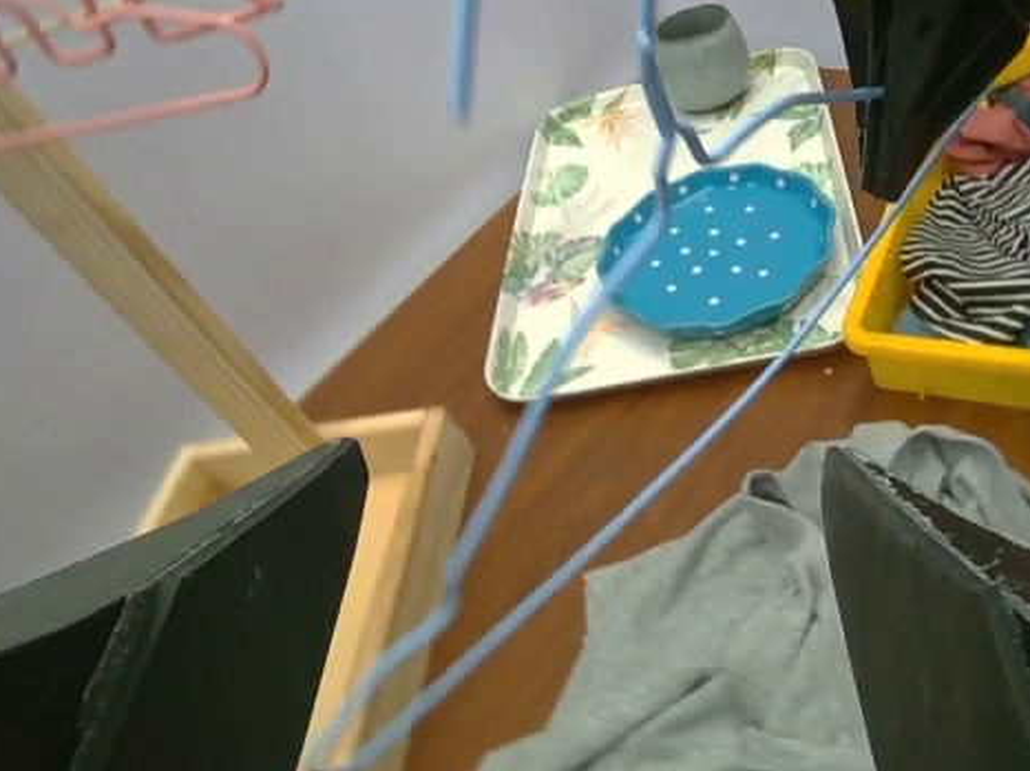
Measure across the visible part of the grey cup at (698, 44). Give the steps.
Actual size ≈ 10.9 cm
Endpoints: (687, 9), (719, 106)
Size in the image = √((719 − 687)² + (106 − 9)²) = 102 px
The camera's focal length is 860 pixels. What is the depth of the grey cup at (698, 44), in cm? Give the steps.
Depth = focal length × actual size ÷ size in the image = 860 × 10.9 ÷ 102 = 91.9 cm
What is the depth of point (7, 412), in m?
0.633
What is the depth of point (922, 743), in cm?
9.8
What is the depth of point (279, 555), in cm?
11.2
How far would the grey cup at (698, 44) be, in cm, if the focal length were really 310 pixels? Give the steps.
Depth = focal length × actual size ÷ size in the image = 310 × 10.9 ÷ 102 = 33.1 cm
